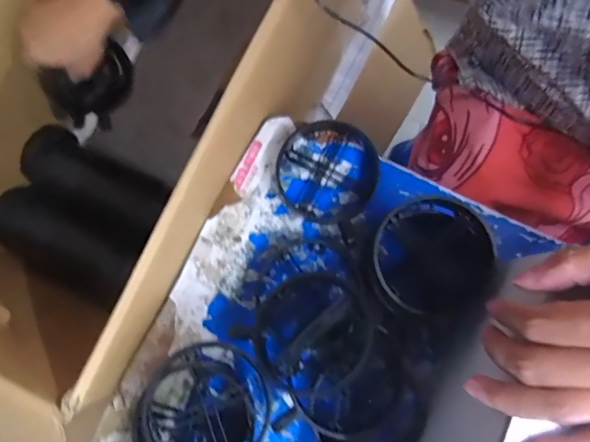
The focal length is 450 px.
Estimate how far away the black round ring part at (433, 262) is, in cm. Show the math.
Endpoints: (372, 255), (494, 255)
True span ≈ 10.8 cm
Span in the image = 494 - 372 = 122 px
Depth = focal length × true span / span in the image = 450 × 10.8 / 122 = 39.8 cm
